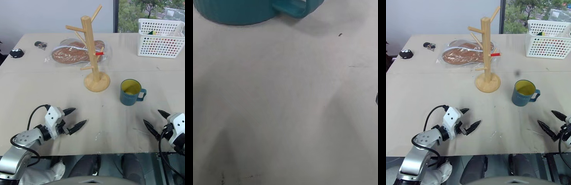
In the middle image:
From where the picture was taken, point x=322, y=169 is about 10.9 centimeters away.
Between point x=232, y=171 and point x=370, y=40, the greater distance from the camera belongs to point x=370, y=40.
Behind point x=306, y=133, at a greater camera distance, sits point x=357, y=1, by 6.4 centimeters.
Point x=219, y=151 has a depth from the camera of 11.0 centimeters.
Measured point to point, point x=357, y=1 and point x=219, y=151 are 13.9 centimeters apart.
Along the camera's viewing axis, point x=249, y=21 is 15.9 centimeters out.
